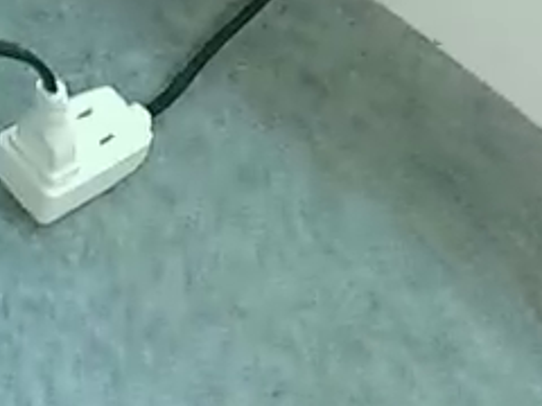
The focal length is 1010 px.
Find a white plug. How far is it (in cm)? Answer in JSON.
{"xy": [71, 147], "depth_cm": 33.0}
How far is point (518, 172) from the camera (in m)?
0.462
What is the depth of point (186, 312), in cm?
35.8
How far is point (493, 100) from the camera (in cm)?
47.9
